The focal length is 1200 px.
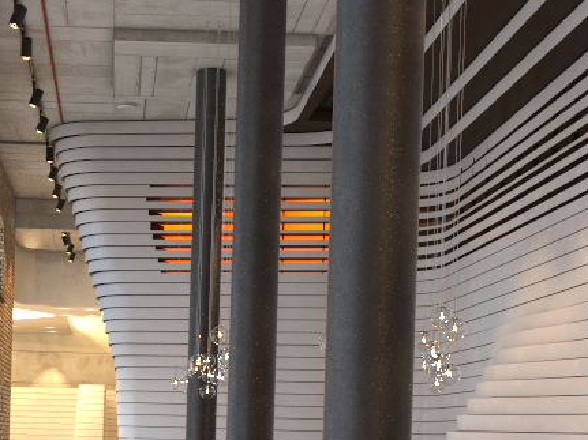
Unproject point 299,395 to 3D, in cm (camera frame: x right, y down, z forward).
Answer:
(10, 254, 1765)

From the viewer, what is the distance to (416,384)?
1727 cm

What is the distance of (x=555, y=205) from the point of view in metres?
13.1

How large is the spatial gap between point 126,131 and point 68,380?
21187mm

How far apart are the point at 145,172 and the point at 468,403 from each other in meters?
7.02

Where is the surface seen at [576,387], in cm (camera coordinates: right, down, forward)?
(268, 161, 1185)

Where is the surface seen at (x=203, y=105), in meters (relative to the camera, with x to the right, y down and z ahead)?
(-1.03, -1.27, 13.99)

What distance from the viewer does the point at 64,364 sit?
3792cm

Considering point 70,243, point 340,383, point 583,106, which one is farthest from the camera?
point 70,243

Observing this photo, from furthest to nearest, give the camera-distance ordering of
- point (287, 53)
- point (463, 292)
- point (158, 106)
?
point (158, 106)
point (463, 292)
point (287, 53)

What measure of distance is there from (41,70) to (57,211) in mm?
8496

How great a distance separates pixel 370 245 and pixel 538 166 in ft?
29.7

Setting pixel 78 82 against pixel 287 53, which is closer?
pixel 287 53

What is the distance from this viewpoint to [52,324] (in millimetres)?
35168

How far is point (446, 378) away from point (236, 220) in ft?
6.70

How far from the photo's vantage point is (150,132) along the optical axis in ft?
59.6

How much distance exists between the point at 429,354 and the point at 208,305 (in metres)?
6.01

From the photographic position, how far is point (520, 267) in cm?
1401

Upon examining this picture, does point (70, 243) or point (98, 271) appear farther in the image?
point (70, 243)

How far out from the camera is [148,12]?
45.4ft

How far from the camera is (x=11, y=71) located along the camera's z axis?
1585cm

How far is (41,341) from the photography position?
3795 cm

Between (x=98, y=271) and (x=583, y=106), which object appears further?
(x=98, y=271)
